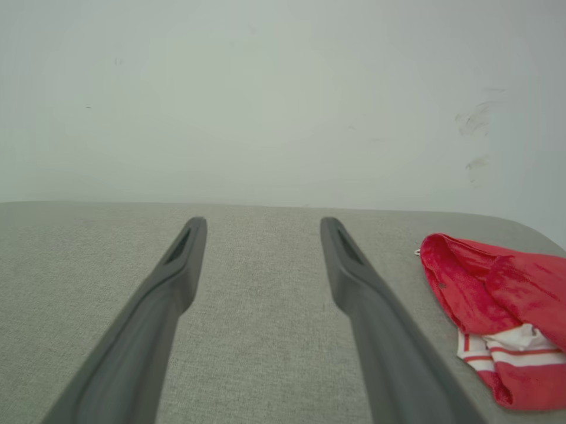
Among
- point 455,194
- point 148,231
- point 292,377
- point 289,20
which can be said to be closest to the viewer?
point 292,377

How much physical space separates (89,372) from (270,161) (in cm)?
62.7

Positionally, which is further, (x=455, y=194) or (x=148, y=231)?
(x=455, y=194)

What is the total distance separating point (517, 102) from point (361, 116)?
0.29m

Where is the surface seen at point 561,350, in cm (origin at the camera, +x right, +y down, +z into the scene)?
(21.4, 10.7, 22.7)

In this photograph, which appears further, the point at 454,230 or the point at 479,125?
the point at 479,125

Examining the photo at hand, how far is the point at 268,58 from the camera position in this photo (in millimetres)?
573

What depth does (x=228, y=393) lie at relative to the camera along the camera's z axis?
20.8 centimetres

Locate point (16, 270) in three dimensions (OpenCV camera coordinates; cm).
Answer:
(-33.5, 7.4, 33.0)

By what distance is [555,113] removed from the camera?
56.7 centimetres

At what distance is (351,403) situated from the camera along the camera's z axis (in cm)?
20.5

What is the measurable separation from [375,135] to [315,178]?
15.4 centimetres

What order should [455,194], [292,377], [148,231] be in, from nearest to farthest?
[292,377]
[148,231]
[455,194]

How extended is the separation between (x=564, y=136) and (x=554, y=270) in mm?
505

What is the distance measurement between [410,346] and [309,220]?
38.1cm

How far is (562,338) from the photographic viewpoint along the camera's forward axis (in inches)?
8.67

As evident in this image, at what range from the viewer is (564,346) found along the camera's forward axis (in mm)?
219

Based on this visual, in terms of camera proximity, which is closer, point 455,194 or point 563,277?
point 563,277

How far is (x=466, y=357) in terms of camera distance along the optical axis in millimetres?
234

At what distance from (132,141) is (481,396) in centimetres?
74.8

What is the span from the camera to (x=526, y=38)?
0.52 m

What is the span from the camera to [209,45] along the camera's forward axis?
1.877 feet

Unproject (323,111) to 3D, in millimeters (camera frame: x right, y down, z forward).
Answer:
(83, -211, 607)
